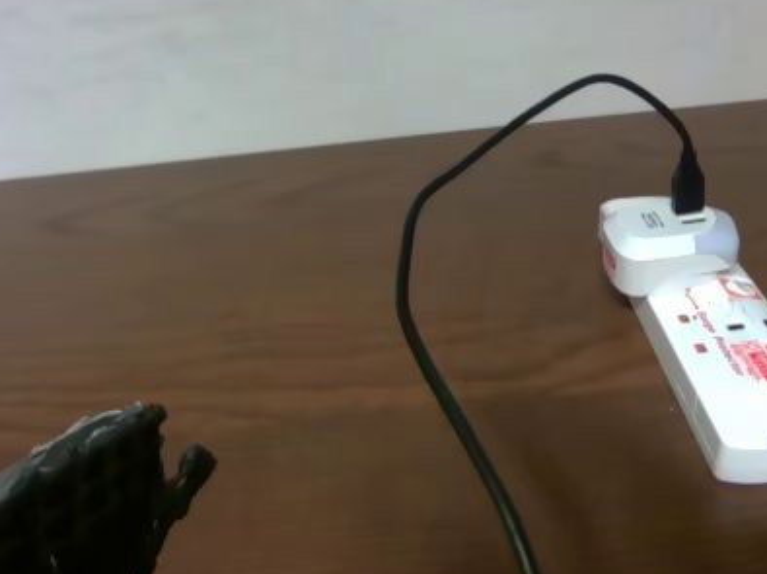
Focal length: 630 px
forward distance from fingertips along the gripper's axis to the white adapter at (742, 370):
6.6 inches.
the white adapter at (742, 370) horizontal side vs hand:
Right.
